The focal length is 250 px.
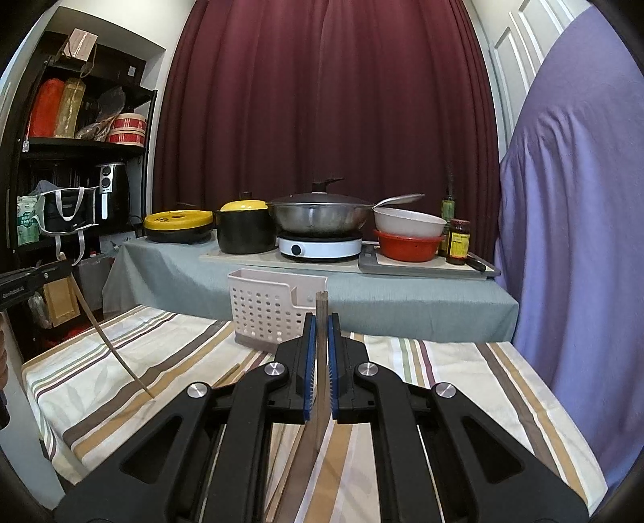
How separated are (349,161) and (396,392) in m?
1.052

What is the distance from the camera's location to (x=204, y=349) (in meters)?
0.432

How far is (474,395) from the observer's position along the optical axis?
30.0cm

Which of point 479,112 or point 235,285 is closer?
point 235,285

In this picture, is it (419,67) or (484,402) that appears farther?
(419,67)

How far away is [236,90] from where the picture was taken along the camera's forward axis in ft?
3.279

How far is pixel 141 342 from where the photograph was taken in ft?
1.343

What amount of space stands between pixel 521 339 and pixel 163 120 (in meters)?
1.818

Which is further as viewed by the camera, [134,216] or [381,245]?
[134,216]

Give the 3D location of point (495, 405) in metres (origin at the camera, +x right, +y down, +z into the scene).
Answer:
(0.268, 0.225, 0.264)

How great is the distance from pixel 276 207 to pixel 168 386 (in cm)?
51.4

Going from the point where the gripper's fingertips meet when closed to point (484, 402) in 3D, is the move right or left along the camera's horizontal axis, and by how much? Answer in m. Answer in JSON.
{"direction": "right", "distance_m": 0.253}

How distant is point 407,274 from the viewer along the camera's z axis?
61.9cm

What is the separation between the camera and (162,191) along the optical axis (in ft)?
3.691

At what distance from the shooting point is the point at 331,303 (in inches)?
22.65

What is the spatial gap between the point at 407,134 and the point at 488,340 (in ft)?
2.790

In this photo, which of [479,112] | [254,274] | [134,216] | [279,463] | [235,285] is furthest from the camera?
[134,216]

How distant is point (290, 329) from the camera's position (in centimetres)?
43.1

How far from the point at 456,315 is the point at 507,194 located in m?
0.542

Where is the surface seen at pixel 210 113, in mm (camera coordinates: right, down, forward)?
(-601, -784, 1060)

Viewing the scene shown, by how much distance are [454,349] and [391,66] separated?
1148mm

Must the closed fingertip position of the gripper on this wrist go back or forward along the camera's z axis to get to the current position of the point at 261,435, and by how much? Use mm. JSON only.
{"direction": "back", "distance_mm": 88}

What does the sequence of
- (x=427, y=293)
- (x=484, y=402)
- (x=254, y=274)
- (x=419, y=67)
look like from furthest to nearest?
1. (x=419, y=67)
2. (x=427, y=293)
3. (x=254, y=274)
4. (x=484, y=402)

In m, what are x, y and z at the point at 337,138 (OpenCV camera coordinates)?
(0.064, -0.524, 0.976)

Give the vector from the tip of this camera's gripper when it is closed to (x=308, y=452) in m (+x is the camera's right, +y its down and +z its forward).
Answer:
(-0.018, 0.191, 0.099)

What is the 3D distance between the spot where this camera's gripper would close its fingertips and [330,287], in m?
0.468

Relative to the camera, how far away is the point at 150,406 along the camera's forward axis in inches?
9.91
